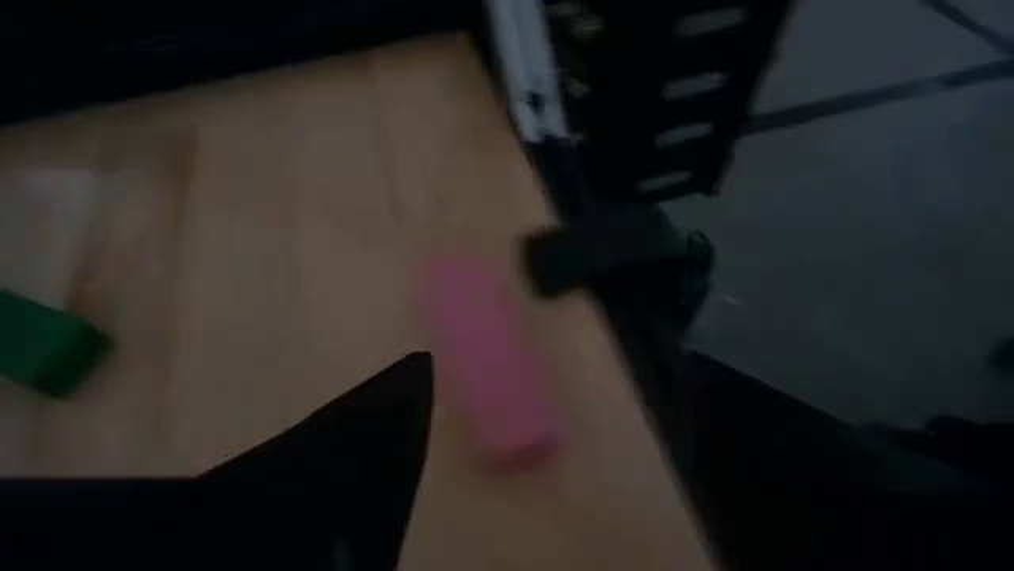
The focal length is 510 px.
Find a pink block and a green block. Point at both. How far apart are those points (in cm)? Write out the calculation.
Pink block: at (487, 364), depth: about 17.5 cm
Green block: at (46, 343), depth: about 17.6 cm
Difference in the image plane: about 15.3 cm
Depth difference = 17.6 - 17.5 = 0.1 cm
Total distance = sqrt(difference in the image plane^2 + depth difference^2) = sqrt(15.3^2 + 0.1^2) = 15.3 cm
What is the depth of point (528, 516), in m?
0.148
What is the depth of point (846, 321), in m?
0.959
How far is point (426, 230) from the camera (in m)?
0.214
